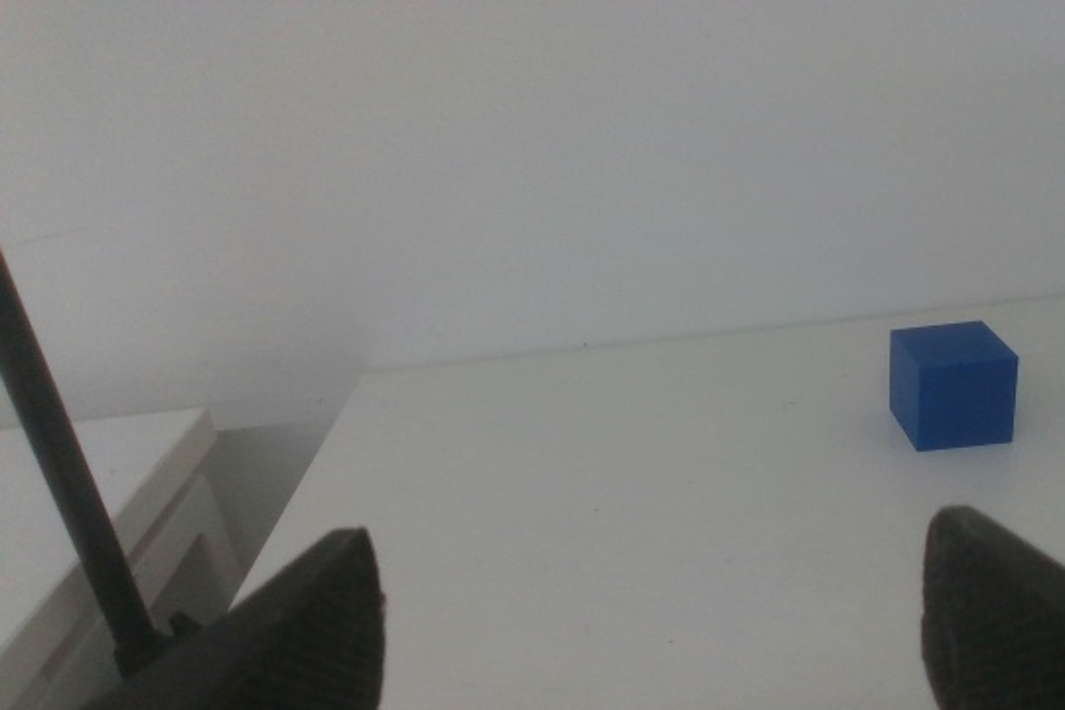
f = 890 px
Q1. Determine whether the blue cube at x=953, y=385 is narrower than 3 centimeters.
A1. No.

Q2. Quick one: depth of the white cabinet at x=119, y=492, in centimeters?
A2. About 52.3 centimeters.

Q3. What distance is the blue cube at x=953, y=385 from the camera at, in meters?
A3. About 0.461 meters.

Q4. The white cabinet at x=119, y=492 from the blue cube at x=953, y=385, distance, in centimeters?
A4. About 47.2 centimeters.

